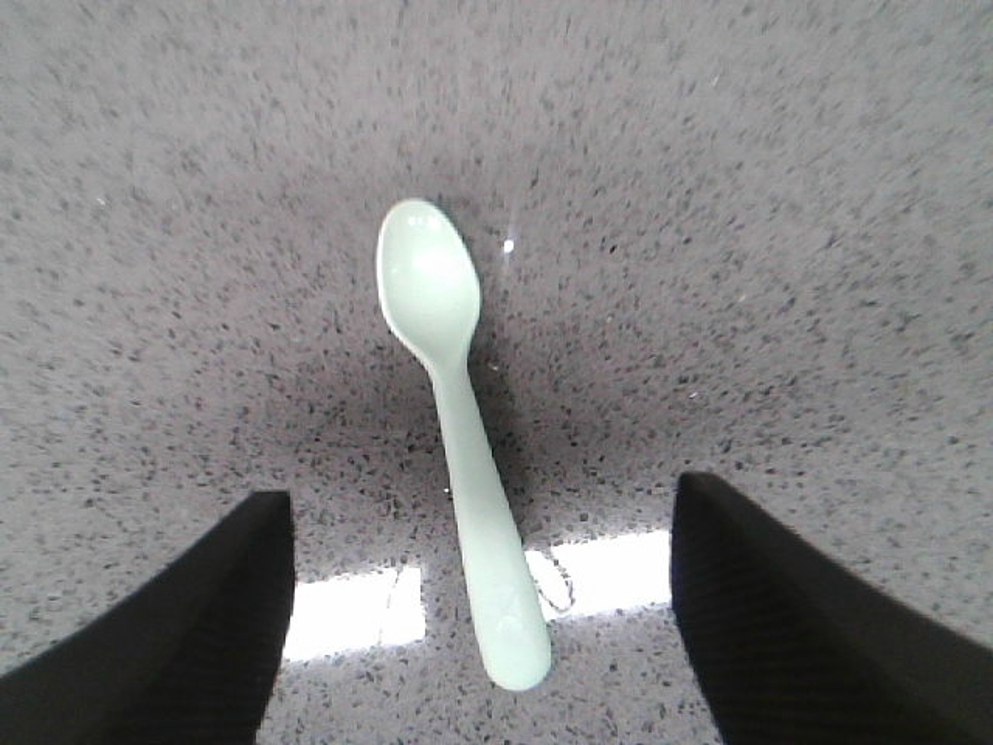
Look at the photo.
sideways alignment to the spoon	Left 1.5 centimeters.
the spoon forward separation from the gripper tips along the approach axis	14.3 centimeters.
